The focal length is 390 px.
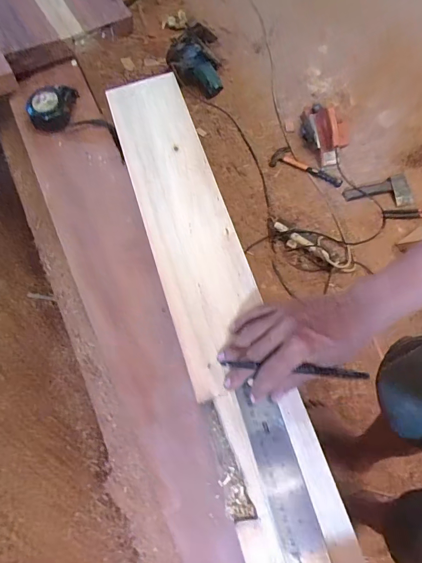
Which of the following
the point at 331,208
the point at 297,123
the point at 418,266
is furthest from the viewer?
the point at 297,123

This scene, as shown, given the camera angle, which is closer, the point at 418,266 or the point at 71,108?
the point at 418,266

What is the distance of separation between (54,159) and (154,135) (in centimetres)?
16.5

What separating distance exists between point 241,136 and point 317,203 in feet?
1.377

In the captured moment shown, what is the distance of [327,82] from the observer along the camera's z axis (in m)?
1.731

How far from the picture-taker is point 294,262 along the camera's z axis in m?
1.315

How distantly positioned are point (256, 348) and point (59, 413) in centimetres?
46.1

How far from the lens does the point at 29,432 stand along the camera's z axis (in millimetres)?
669

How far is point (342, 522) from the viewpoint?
0.390m

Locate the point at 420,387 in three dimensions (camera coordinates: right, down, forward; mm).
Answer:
(316, 160, 592)

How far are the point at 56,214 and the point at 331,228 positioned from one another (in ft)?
3.453

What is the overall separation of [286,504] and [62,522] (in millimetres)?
390

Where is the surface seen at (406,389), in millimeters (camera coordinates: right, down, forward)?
(308, 170, 620)

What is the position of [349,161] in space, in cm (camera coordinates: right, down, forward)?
(53.8, -46.6, 152.5)

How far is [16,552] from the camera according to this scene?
56.5cm

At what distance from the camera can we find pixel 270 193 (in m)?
1.441

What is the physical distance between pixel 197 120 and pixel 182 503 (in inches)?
55.74

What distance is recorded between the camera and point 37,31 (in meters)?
0.642

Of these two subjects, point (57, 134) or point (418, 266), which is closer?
point (418, 266)

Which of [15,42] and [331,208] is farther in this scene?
[331,208]

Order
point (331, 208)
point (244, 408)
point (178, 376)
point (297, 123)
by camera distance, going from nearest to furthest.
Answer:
point (244, 408) → point (178, 376) → point (331, 208) → point (297, 123)

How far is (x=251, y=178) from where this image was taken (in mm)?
1456

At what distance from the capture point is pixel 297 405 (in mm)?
423
